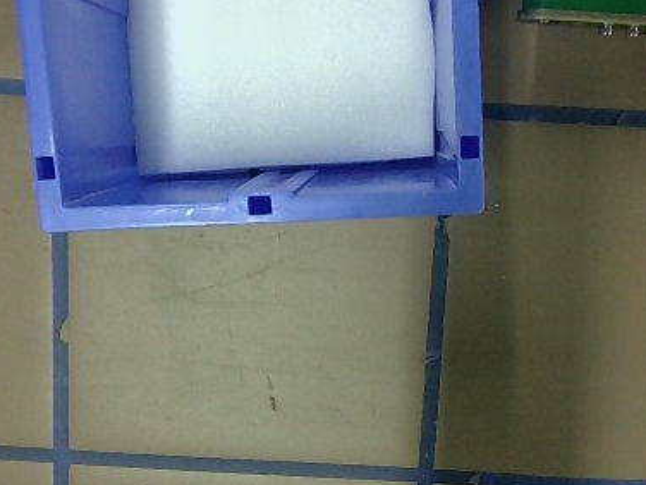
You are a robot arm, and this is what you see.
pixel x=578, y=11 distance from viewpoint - 16 inches
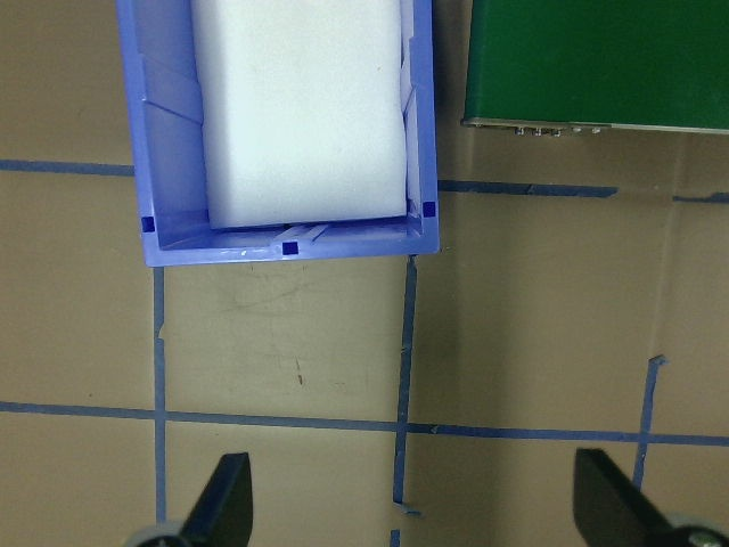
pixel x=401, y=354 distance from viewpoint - 20 inches
